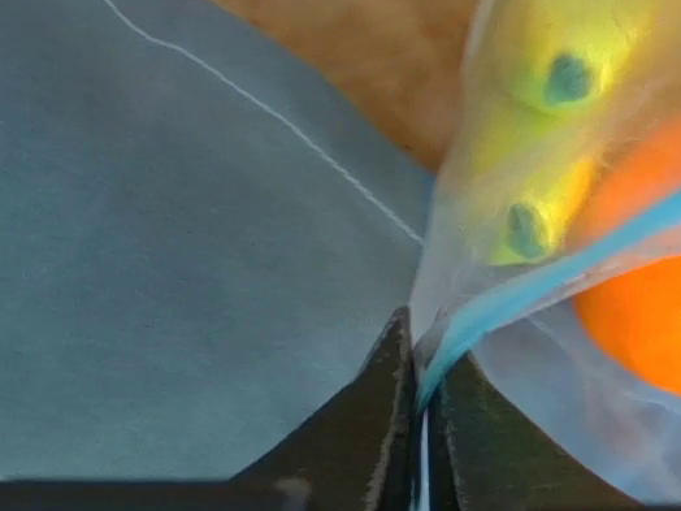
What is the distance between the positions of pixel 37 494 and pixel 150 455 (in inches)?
4.60

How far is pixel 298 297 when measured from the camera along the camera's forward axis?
171 millimetres

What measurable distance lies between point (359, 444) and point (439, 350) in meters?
0.036

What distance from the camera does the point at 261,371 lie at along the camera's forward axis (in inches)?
6.38

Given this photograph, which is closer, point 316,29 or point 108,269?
point 108,269

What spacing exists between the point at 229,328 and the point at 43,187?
41 millimetres

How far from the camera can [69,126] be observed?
0.466ft

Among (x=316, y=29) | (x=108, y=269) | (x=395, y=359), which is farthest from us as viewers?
(x=316, y=29)

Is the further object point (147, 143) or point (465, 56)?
point (465, 56)

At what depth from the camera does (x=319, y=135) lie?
0.634 ft

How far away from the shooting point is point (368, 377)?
114 millimetres

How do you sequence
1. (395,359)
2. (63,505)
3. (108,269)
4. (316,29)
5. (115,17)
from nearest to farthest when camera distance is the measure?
1. (63,505)
2. (395,359)
3. (108,269)
4. (115,17)
5. (316,29)

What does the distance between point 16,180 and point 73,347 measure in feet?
0.090

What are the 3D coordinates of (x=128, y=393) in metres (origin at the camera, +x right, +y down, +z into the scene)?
(-0.035, 0.023, 0.145)

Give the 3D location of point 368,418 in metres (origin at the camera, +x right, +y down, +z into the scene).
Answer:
(0.003, 0.019, 0.098)

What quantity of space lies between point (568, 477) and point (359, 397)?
0.032m

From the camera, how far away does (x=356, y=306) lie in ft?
0.597

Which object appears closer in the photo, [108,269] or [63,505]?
[63,505]

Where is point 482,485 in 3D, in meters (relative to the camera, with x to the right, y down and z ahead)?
(0.013, 0.021, 0.078)

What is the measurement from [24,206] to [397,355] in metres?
0.062

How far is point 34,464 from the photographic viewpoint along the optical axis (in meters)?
0.137

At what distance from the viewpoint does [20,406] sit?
0.135 metres

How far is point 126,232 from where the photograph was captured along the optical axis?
14.5 centimetres
